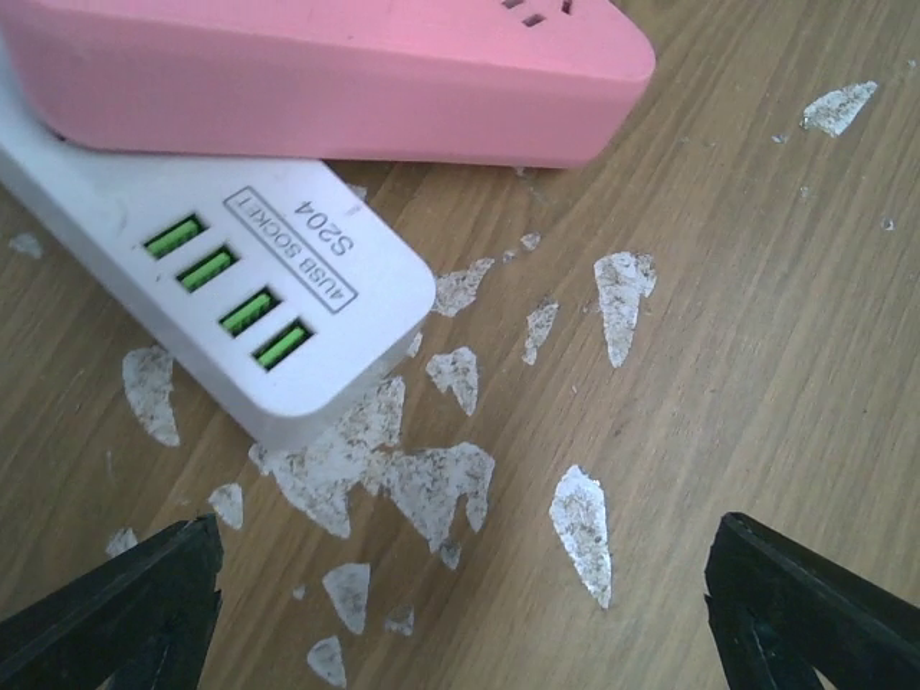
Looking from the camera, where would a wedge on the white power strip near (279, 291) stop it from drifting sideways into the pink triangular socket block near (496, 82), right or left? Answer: Right
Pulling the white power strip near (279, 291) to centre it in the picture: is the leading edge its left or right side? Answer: Right
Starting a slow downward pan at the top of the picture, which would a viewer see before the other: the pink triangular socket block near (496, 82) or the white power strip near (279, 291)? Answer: The pink triangular socket block
